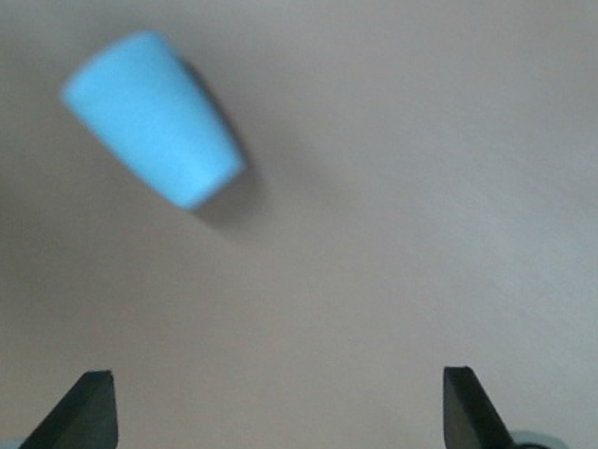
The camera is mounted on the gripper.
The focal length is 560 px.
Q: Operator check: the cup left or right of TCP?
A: Left.
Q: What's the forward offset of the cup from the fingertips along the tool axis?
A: 19.6 cm.
